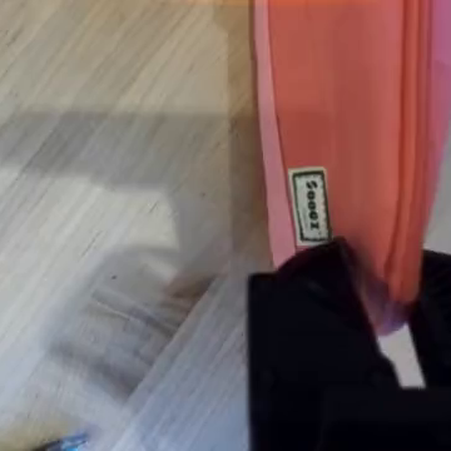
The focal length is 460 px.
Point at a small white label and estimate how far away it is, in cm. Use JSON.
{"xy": [307, 206], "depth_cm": 20.6}
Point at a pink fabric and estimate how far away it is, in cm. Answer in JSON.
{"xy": [350, 113], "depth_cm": 18.7}
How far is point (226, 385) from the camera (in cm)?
24.7
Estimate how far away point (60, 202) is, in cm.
22.0
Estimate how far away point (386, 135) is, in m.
0.17
